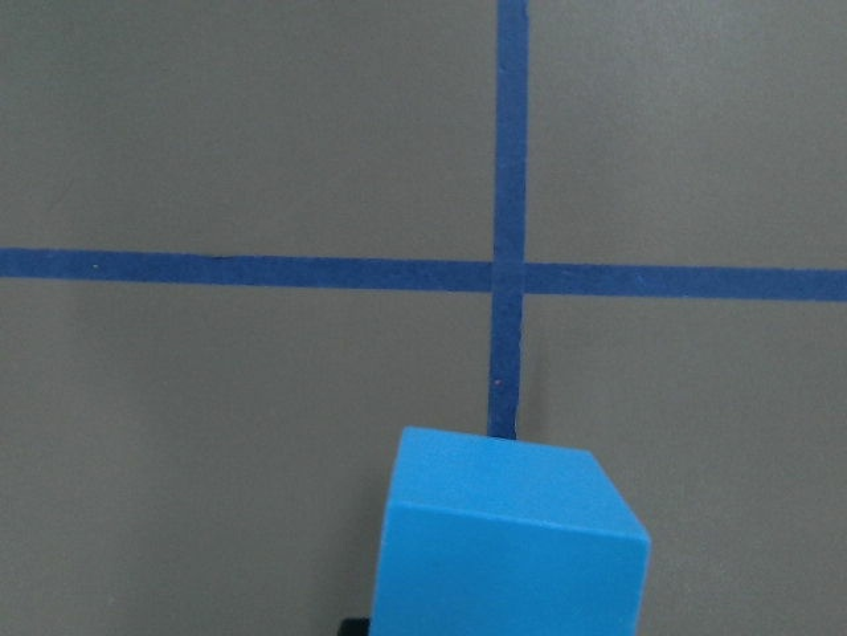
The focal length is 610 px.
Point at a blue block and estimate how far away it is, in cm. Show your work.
Pixel: (512, 537)
Endpoints: (383, 530), (647, 563)
Size in pixels = sqrt((647 - 383)^2 + (563 - 530)^2) = 266 px
True size: about 4.6 cm
Depth = focal length * true size / size in pixels = 610 * 4.6 / 266 = 10.5 cm
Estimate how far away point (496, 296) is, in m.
0.169
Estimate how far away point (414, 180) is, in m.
0.169
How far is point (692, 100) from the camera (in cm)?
16.4
